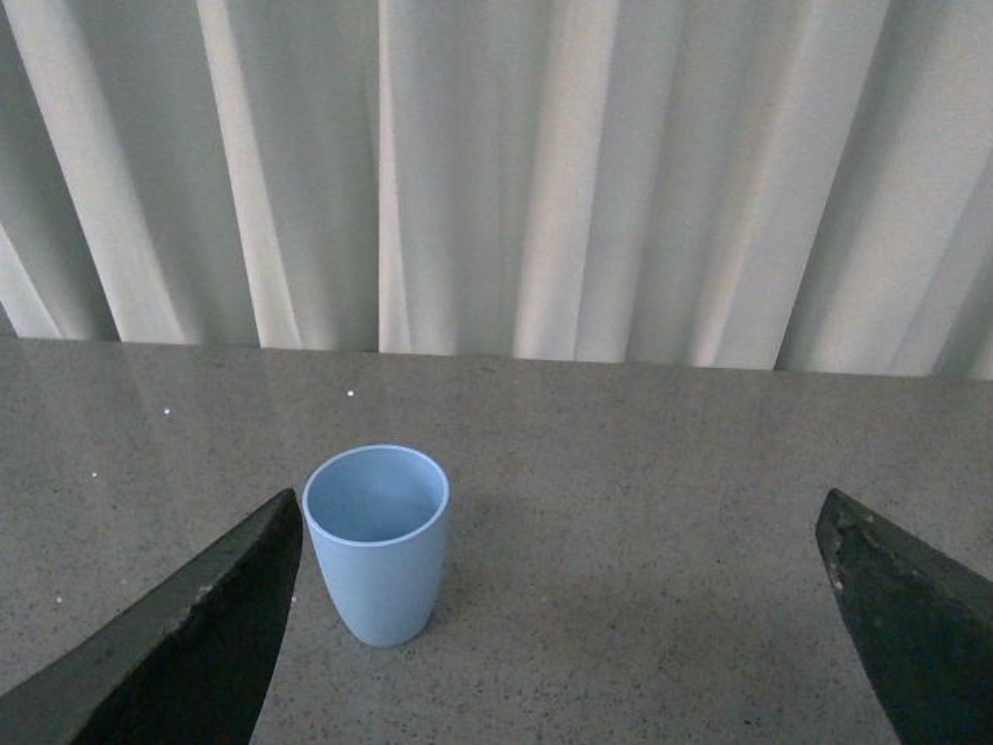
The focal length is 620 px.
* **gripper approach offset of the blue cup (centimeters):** 15
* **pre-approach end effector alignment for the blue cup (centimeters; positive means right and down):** -7, +17
